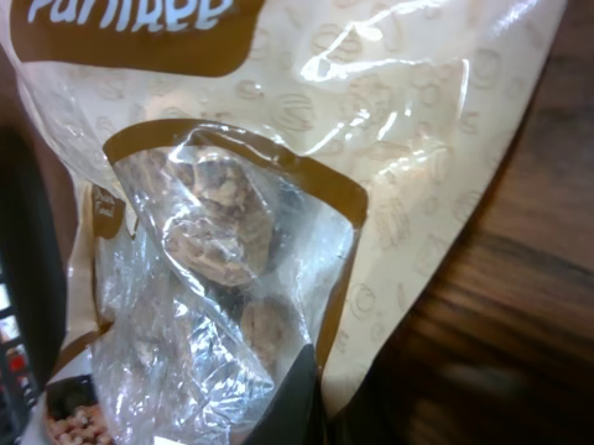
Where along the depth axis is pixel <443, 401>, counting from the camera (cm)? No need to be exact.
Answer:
8 cm
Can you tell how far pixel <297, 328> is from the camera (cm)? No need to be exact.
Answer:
10 cm
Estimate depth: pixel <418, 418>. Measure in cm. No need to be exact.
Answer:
8 cm
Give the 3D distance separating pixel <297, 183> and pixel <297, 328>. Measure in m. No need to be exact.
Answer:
0.04 m
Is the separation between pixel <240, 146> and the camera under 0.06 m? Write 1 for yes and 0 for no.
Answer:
0
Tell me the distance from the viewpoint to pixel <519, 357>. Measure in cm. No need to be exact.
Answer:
6 cm
